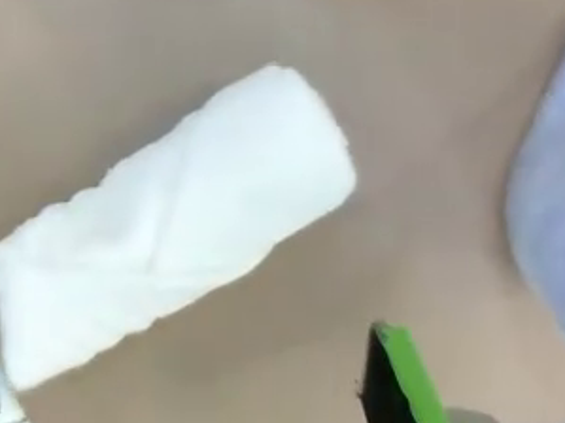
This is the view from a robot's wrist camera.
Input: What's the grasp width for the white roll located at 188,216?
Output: 8.2 cm
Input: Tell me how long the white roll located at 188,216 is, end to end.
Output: 21.0 cm
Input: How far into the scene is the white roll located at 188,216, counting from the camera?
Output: 34.3 cm
